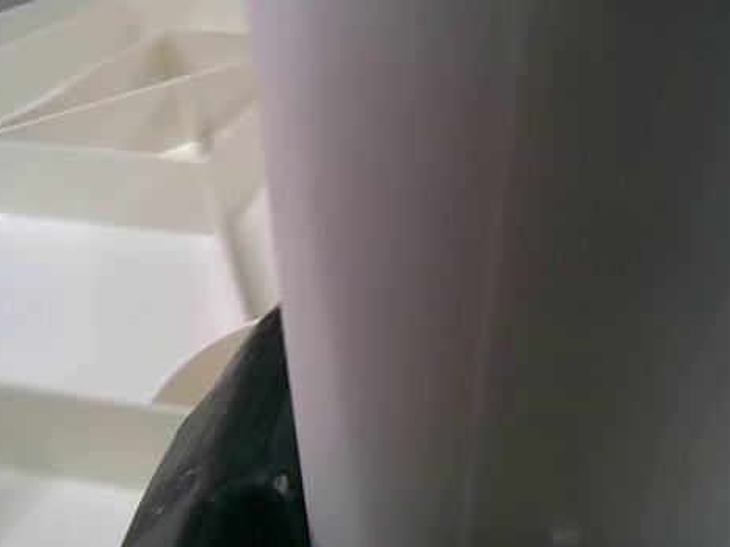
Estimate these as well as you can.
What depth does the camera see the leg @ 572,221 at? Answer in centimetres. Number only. 4.9
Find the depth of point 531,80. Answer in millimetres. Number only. 45
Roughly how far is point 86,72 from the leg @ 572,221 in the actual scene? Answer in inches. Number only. 12.9
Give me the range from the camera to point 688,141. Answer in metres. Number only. 0.045
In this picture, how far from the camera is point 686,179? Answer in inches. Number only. 1.8
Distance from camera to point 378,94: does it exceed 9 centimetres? no
